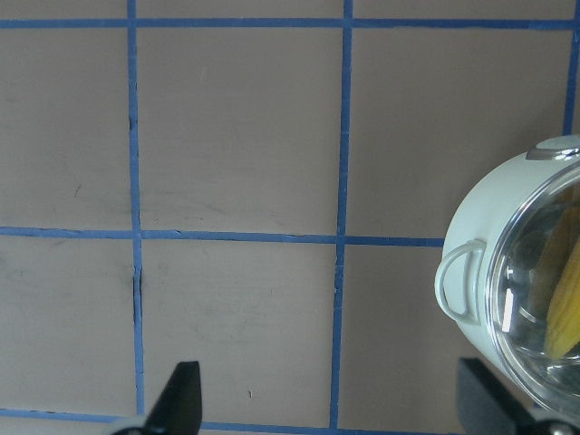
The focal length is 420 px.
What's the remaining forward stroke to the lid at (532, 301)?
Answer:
approximately 269 mm
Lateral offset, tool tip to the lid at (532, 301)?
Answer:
right: 236 mm
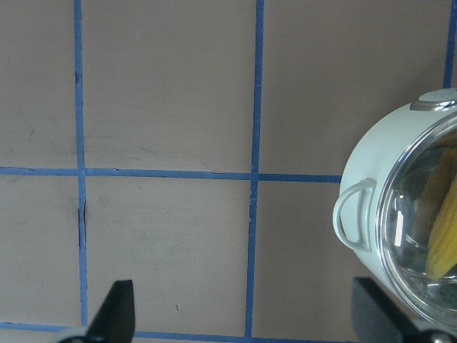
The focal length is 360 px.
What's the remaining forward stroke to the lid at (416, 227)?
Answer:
approximately 271 mm
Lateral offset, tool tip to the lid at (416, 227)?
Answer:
right: 237 mm
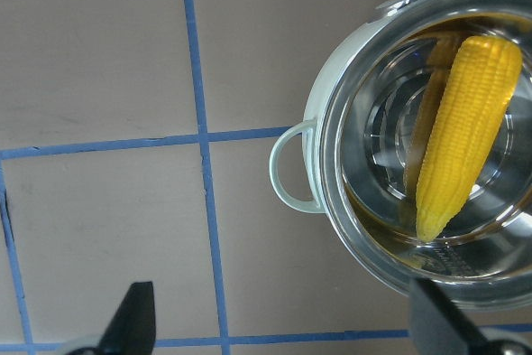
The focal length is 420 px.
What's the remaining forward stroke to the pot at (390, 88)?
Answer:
approximately 231 mm
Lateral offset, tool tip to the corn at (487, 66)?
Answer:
right: 176 mm
